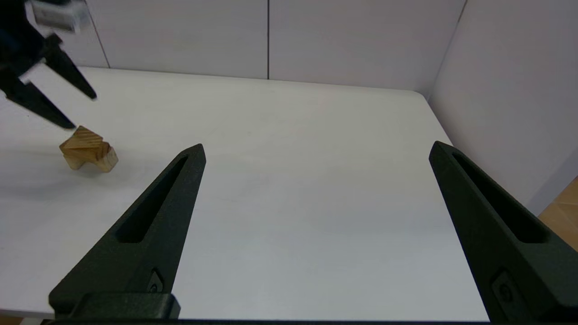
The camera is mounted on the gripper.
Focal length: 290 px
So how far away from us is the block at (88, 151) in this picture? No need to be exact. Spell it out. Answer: forty-one centimetres
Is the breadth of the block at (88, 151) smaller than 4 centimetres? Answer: no
